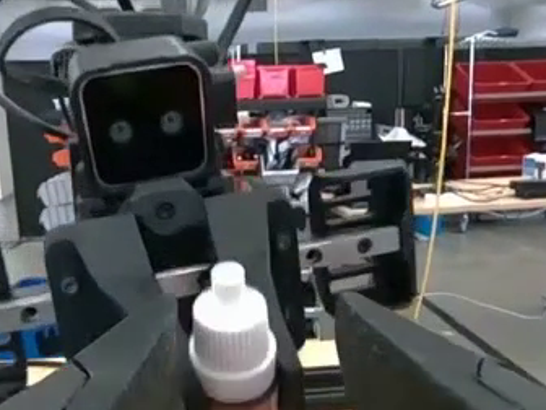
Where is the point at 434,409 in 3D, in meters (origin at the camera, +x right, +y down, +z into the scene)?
(0.021, 0.027, 0.071)

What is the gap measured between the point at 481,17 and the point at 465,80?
810 millimetres

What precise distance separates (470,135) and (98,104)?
4.888m

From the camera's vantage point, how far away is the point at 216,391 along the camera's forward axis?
102mm

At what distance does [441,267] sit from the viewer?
388.6 cm

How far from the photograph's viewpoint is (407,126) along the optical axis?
4.856 meters

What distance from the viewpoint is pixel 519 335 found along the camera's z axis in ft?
9.120

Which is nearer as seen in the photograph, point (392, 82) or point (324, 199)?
point (324, 199)

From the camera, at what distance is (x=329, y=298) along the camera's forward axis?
8.35 inches

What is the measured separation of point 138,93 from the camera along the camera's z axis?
0.597ft

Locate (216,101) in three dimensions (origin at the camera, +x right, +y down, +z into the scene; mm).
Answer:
(-22, -39, 197)

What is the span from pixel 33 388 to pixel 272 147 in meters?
2.112

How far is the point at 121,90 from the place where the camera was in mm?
179

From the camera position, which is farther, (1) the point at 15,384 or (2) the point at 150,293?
(1) the point at 15,384

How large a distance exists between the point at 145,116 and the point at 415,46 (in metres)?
5.032

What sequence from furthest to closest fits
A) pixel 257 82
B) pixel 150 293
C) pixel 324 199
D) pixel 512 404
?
pixel 257 82 > pixel 324 199 > pixel 150 293 > pixel 512 404

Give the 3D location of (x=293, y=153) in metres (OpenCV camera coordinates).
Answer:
(0.073, -0.208, 2.187)

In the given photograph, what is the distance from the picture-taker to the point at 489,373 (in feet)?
0.239

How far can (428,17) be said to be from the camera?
5131 millimetres

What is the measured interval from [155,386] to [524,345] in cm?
294.6

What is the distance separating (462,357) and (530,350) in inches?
113.45

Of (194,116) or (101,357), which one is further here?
(194,116)

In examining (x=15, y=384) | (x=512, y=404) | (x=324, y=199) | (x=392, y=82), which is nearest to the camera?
(x=512, y=404)
